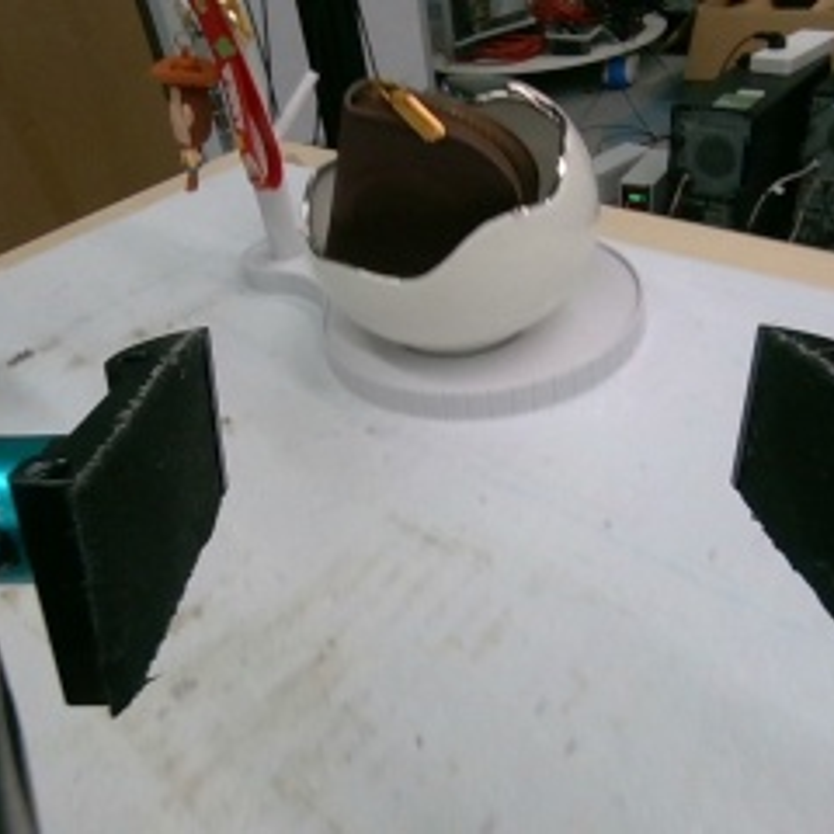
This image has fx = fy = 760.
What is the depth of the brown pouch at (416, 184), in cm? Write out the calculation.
Physical span ≈ 7.9 cm
Edges: (335, 168), (519, 205)
Apparent span = sqrt((519 - 335)^2 + (205 - 168)^2) = 188 px
Distance = focal length * physical span / apparent span = 760 * 7.9 / 188 = 31.9 cm
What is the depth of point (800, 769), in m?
0.203
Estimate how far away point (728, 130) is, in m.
1.400
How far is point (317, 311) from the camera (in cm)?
43.5
